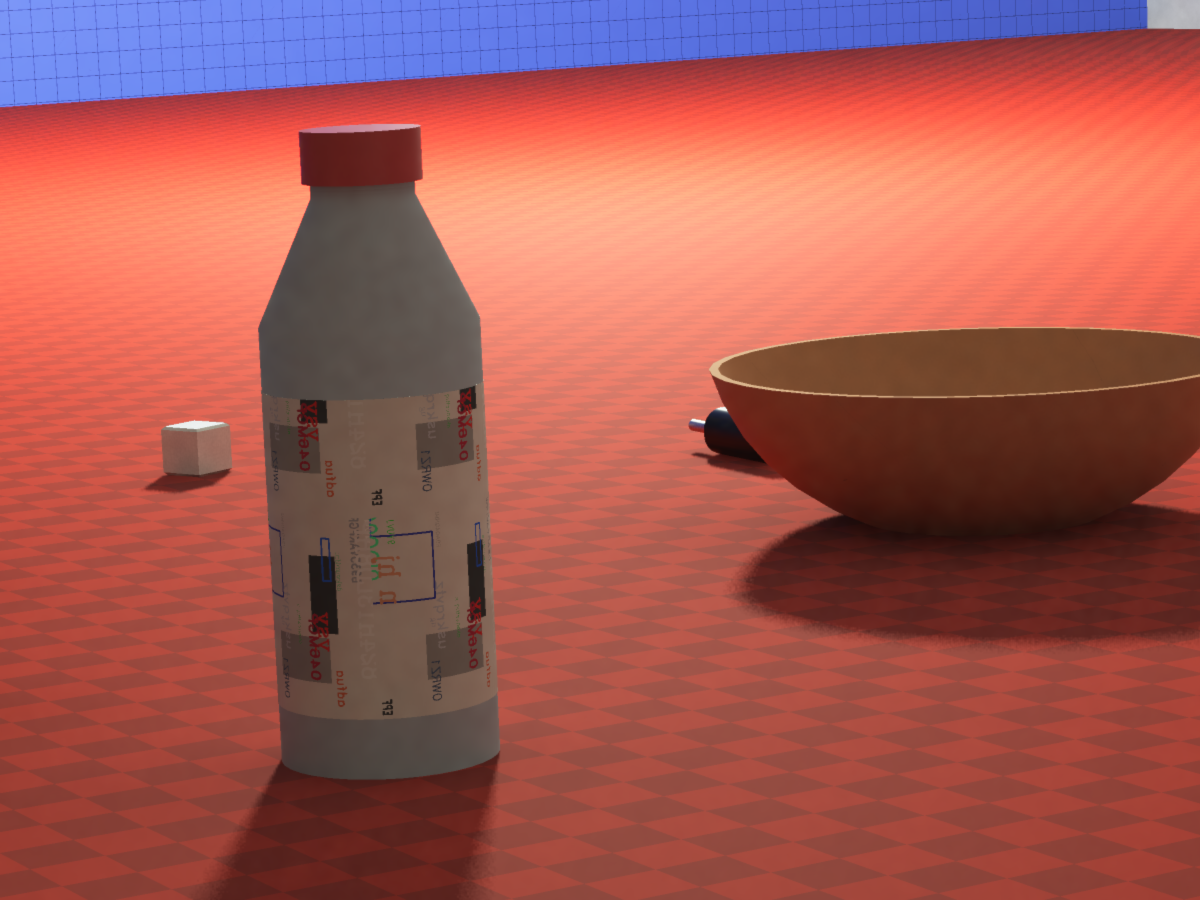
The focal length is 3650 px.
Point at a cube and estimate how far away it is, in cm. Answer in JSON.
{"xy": [196, 448], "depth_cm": 137.8}
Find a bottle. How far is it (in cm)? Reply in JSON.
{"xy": [376, 476], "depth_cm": 88.0}
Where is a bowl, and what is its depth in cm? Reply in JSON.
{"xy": [971, 439], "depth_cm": 114.0}
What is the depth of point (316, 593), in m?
0.888
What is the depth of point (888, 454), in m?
1.152
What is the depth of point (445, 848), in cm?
82.4
